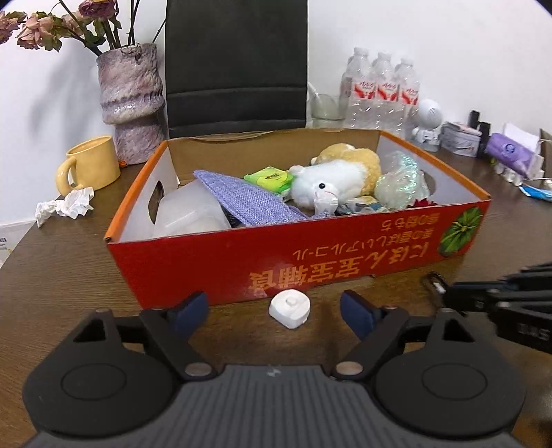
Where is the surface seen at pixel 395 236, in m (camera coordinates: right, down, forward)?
(0.090, 0.004, 0.179)

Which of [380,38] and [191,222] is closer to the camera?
[191,222]

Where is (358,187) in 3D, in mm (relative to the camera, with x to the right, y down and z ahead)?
(93, -49, 274)

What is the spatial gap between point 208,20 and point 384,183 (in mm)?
397

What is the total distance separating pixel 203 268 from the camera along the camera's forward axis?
0.159m

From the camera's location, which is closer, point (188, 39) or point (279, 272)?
point (279, 272)

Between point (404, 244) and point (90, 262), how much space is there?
304mm

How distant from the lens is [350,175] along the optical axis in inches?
10.52

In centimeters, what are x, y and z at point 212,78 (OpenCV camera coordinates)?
(-11.1, -26.8, 38.6)

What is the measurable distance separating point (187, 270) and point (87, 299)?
12.3 cm

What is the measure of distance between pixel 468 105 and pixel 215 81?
73.0 cm

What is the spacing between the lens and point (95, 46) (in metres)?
0.287

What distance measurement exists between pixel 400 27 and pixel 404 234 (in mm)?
602

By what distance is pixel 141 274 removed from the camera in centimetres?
15.2

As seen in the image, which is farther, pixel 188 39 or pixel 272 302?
pixel 188 39

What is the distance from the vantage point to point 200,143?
327 mm

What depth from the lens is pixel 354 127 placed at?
1.746ft

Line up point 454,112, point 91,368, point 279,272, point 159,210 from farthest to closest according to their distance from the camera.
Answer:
point 454,112
point 159,210
point 279,272
point 91,368

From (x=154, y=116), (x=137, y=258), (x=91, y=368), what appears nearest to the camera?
(x=91, y=368)

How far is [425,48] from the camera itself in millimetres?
462

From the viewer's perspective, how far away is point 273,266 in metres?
0.171

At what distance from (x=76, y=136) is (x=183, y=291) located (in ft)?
2.025

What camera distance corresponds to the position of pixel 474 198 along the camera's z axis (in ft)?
0.686
